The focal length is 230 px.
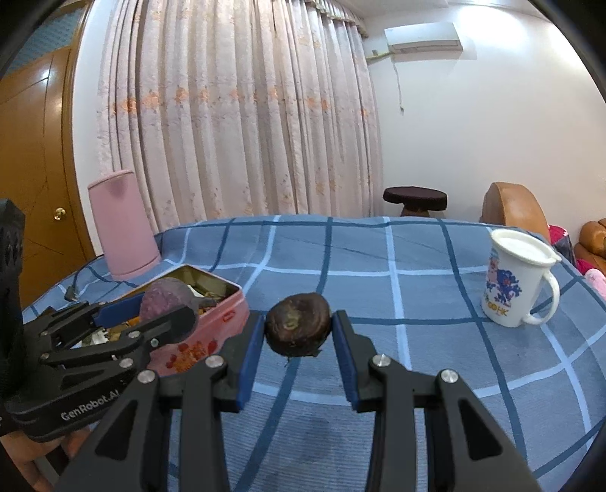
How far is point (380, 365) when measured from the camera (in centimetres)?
7.3

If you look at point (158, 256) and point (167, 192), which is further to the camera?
point (167, 192)

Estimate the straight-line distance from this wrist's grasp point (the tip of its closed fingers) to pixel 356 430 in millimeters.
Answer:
100

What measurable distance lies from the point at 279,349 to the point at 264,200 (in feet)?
4.559

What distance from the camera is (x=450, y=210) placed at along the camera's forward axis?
1989mm

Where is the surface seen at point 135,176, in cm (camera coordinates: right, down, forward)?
(-35.3, -18.1, 39.6)

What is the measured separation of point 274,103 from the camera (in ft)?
3.923

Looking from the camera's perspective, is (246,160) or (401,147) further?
(401,147)

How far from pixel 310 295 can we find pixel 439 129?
8.278ft

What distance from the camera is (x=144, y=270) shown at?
1.391 ft

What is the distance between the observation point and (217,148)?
1.149m

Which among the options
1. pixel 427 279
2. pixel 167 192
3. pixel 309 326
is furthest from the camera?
pixel 167 192

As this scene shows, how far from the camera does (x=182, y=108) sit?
0.874 metres

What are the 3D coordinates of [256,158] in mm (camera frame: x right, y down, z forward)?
(-235, -609, 1300)

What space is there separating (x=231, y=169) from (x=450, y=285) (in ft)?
4.064

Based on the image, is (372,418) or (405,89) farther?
(405,89)

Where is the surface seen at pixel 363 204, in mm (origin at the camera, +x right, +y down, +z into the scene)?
(675, -550, 2218)

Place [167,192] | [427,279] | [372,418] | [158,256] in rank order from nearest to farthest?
[372,418]
[427,279]
[158,256]
[167,192]

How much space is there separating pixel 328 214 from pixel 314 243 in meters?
1.534

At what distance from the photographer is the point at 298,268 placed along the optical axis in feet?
1.216

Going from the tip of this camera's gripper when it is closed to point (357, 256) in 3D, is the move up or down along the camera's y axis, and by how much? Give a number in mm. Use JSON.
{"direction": "up", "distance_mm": 42}

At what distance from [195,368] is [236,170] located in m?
1.317

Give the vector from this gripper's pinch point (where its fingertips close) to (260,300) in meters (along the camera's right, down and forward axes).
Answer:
(-0.048, 0.018, 0.173)

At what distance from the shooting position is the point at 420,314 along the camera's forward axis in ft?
0.785

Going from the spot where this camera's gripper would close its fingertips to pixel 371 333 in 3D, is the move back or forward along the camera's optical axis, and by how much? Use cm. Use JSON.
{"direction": "forward", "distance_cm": 9.7}

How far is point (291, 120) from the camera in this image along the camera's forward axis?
53.54 inches

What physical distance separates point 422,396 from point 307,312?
0.232 ft
